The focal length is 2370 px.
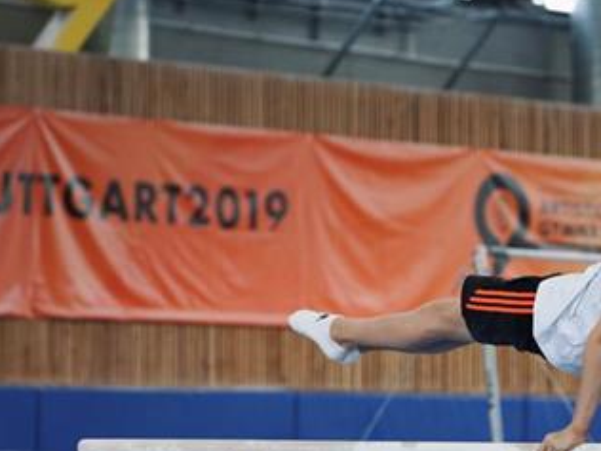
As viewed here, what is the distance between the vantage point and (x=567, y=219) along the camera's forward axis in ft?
50.3

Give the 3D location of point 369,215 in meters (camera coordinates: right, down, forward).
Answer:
(0.42, -0.06, 14.30)

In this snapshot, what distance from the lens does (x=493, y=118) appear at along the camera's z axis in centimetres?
1523

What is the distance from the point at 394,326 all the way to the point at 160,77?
8370mm

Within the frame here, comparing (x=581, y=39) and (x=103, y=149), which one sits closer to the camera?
(x=103, y=149)

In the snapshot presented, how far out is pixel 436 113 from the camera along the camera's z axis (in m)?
14.9

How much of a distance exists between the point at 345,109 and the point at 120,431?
2.66 meters

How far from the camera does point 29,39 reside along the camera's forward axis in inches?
569

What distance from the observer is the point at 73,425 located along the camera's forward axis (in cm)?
1277

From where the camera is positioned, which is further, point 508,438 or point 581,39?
point 581,39

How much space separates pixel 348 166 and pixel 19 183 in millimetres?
2257

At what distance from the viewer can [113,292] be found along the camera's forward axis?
13.3m

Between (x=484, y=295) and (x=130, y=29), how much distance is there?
9033 millimetres

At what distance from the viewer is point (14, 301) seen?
12.9 meters

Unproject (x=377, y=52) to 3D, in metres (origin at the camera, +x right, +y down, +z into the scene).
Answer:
(0.55, -1.23, 16.86)

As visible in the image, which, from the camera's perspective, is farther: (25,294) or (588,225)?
(588,225)

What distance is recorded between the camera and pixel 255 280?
45.5 ft

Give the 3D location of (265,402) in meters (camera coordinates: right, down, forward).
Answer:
(-0.20, 1.01, 13.59)

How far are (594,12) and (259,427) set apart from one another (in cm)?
514

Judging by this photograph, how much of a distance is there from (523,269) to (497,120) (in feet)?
4.36

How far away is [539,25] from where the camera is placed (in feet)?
58.2
